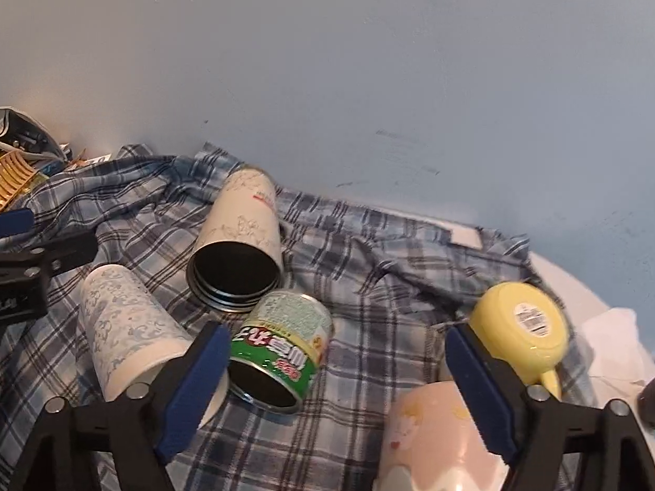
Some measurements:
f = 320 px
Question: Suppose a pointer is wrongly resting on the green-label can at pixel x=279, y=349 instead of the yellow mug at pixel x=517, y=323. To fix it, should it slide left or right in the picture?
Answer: right

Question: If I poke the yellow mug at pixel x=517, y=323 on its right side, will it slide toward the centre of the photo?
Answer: yes

